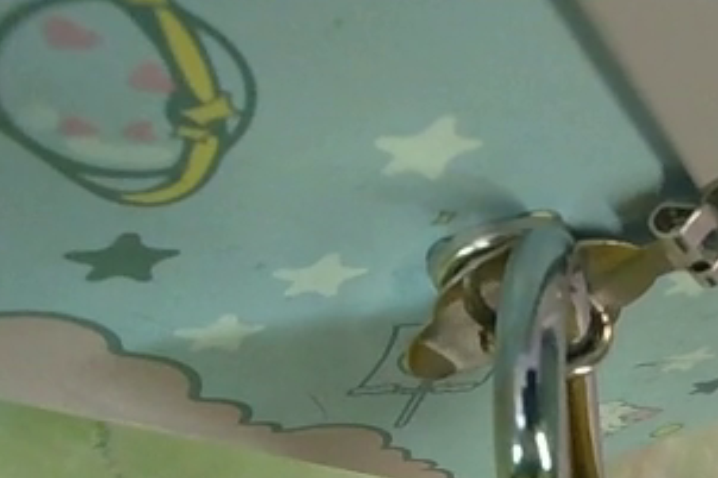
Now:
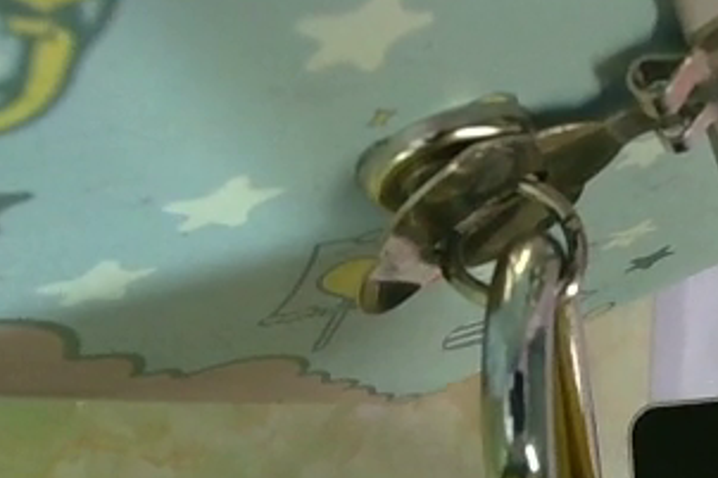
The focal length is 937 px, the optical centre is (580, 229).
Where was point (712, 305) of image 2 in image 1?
out of view
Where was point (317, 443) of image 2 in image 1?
out of view
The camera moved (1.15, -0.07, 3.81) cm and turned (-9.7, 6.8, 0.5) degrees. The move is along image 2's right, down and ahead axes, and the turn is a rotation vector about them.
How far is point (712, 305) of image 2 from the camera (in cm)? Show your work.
Same point in image 1: out of view, so can't triangulate
Depth by eye ~ 71.2 cm
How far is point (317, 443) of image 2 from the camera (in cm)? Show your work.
Same point in image 1: out of view, so can't triangulate
Depth by eye ~ 21.4 cm
